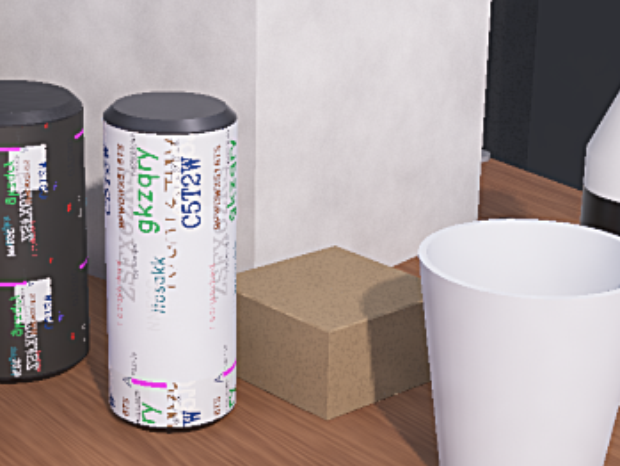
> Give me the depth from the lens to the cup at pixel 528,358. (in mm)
576
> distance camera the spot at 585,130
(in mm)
2787
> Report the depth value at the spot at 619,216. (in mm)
680
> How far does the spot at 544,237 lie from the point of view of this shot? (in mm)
646
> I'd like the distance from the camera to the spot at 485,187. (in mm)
1009
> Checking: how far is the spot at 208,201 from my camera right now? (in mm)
641
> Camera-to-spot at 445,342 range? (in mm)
595
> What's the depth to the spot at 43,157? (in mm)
685
